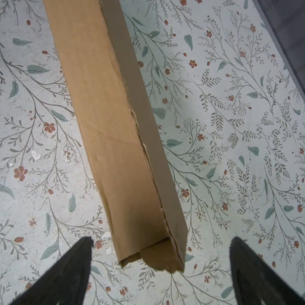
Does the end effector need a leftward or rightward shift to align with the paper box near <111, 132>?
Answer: Left
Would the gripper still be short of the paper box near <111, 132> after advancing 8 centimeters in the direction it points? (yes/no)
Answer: No
